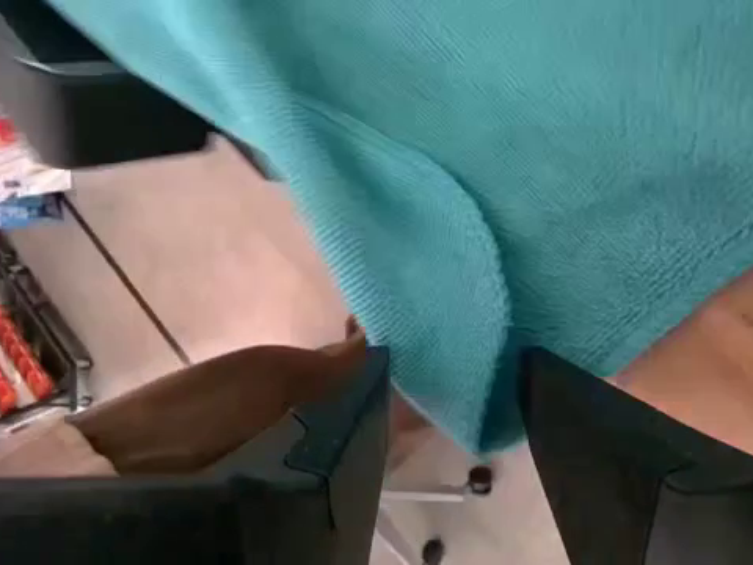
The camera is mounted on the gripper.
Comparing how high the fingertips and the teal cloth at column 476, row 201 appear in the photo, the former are lower.
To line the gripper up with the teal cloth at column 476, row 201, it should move 3 millimeters to the right and 34 millimeters up.
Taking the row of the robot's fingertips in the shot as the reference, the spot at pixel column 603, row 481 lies below it.
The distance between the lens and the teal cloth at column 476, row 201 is 107 millimeters.
